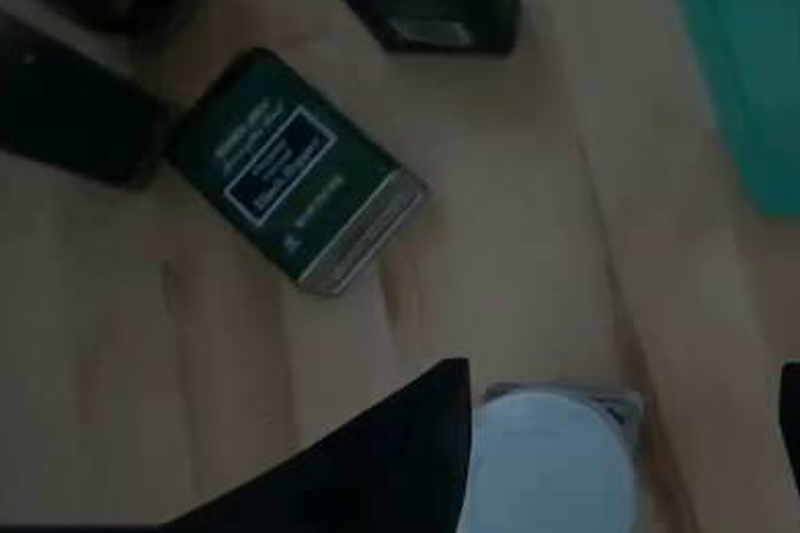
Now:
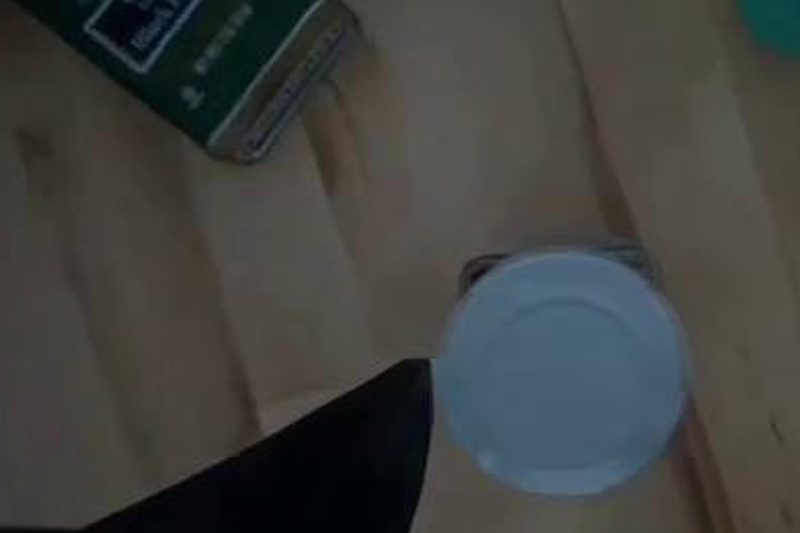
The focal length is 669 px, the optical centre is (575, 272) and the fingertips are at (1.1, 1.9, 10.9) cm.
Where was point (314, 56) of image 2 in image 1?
[389, 215]
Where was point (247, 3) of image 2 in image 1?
[340, 175]
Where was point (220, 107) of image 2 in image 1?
[310, 252]
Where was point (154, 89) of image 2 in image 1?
[266, 237]
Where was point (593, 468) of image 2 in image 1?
out of view
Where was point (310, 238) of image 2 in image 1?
[372, 360]
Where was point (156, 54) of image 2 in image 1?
[270, 212]
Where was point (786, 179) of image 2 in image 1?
[784, 324]
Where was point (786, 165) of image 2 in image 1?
[784, 311]
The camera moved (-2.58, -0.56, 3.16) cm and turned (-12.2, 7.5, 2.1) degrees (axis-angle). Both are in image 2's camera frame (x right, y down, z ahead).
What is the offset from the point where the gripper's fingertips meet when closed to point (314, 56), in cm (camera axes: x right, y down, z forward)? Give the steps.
Match in image 1: (389, 215)
Lens distortion: small
Corrected for the turn = (389, 215) rotated by (12.2, -7.5, -2.1) degrees = (275, 69)
Shift in x = 275 - 314 = -39 px
Pixels from centre = 275 - 575 = -300 px
Depth = (focal length × move right - pixels from centre × move ahead) / shift = (669 × (-2.58) - (-300) × 3.16) / (-39) = (-1726.02 - (-948)) / (-39) = -778.02 / (-39) = 19.9 cm
Right of the camera = (x - centre x) × depth / focal length = (314 - 575) × 19.9 / 669 = -7.8 cm
Down from the camera = (y - centre y) × depth / focal length = (56 - 272) × 19.9 / 669 = -6.4 cm
Offset = (right, down, depth) - fingertips = (-7.8, -6.4, 19.9) - (1.1, 1.9, 10.9) = (-8.9, -8.3, 9.0) cm
Would the fingertips close on that exact spot? no
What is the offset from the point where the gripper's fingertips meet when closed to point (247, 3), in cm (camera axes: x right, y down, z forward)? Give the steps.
Match in image 1: (340, 175)
Lens distortion: small, but the parallax is too slight for a reliable depth
Depth by eye ≈ 18.4 cm
Right of the camera = (x - centre x) × depth / focal length = (247 - 575) × 18.4 / 669 = -9.0 cm
Down from the camera = (y - centre y) × depth / focal length = (3 - 272) × 18.4 / 669 = -7.4 cm
Offset = (right, down, depth) - fingertips = (-9.0, -7.4, 18.4) - (1.1, 1.9, 10.9) = (-10.1, -9.3, 7.5) cm
Would the fingertips close on that exact spot? no
